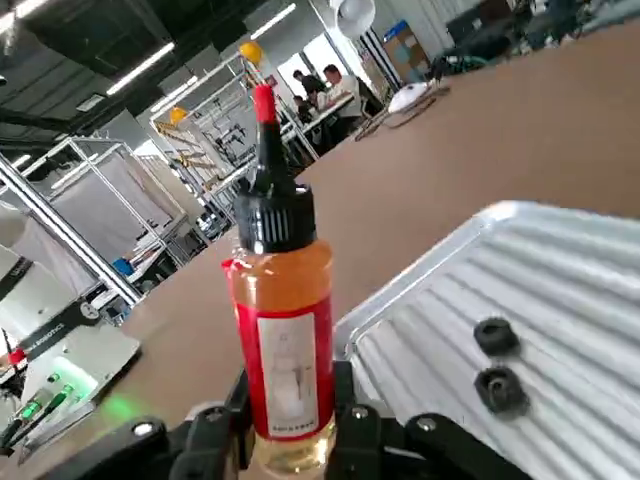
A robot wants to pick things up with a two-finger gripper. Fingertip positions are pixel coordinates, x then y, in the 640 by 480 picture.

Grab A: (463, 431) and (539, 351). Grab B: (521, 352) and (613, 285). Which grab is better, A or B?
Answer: A

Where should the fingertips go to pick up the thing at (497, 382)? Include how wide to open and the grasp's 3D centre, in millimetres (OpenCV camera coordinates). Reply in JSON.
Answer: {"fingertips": [[464, 411], [540, 369]], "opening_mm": 44, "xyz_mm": [92, 76, 197]}

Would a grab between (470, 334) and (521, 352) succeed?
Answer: Yes

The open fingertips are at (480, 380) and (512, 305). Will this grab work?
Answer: No

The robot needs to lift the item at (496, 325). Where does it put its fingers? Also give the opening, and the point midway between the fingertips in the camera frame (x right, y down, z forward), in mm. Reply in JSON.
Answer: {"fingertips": [[463, 356], [531, 321]], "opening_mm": 44, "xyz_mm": [103, 57, 227]}

